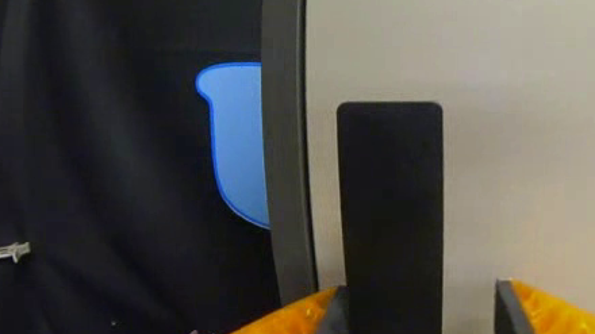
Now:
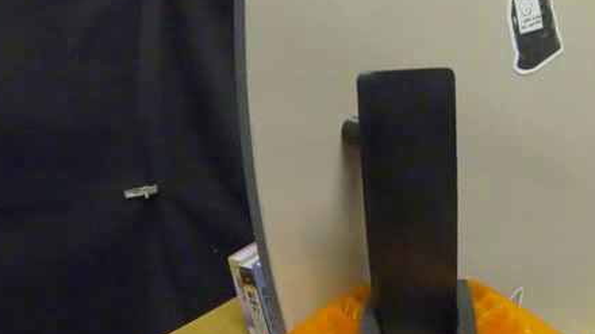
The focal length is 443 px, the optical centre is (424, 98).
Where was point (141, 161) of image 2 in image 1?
[9, 210]
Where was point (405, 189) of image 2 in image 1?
moved
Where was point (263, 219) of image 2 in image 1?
moved
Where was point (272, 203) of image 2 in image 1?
moved
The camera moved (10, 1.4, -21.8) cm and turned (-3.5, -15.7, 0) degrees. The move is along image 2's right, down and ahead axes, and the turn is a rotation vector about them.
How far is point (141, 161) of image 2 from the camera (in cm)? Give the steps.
Same point in image 1: (9, 210)
Lens distortion: too large to triangulate
Depth by eye ≈ 97.5 cm
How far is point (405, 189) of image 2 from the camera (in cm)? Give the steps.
Same point in image 1: it moved, so can't triangulate
Depth by eye ≈ 12.6 cm
